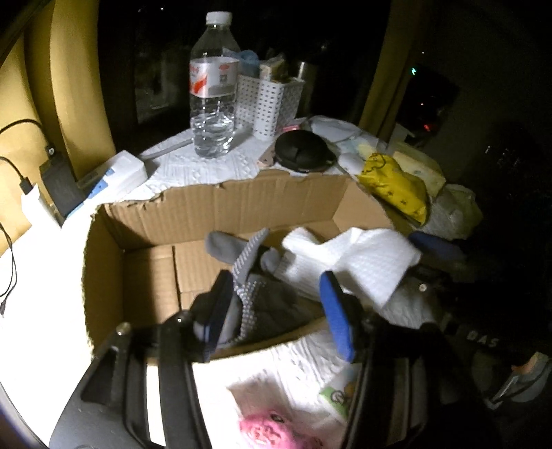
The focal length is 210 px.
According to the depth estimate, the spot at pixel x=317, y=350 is 164 mm from the camera.
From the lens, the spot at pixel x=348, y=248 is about 162 mm away.
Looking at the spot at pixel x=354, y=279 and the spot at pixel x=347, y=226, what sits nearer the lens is the spot at pixel x=354, y=279.
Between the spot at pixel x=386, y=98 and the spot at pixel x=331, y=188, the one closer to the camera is the spot at pixel x=331, y=188.
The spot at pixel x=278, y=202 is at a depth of 211 mm.
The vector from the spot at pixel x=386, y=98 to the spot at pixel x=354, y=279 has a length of 754 mm.
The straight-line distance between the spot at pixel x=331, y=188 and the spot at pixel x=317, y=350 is 166 mm.
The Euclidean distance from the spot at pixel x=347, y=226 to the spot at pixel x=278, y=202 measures 91 mm.
